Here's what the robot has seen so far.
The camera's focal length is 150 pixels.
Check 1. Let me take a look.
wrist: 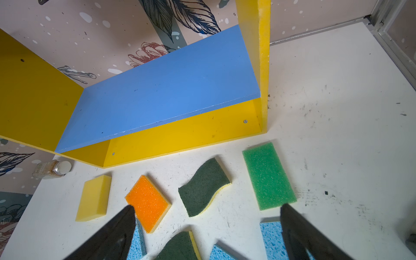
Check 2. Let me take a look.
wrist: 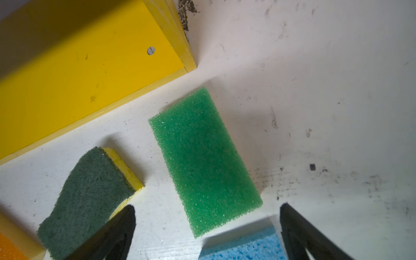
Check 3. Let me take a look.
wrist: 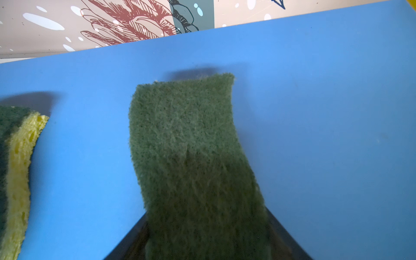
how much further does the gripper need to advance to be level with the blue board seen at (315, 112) about 4.8 centimetres
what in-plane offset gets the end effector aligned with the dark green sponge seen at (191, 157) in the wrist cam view left 0.7 centimetres / up 4.0 centimetres
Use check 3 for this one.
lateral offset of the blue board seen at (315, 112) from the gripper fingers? right 8.8 centimetres
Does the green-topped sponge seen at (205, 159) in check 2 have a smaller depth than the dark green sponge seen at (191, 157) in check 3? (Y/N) N
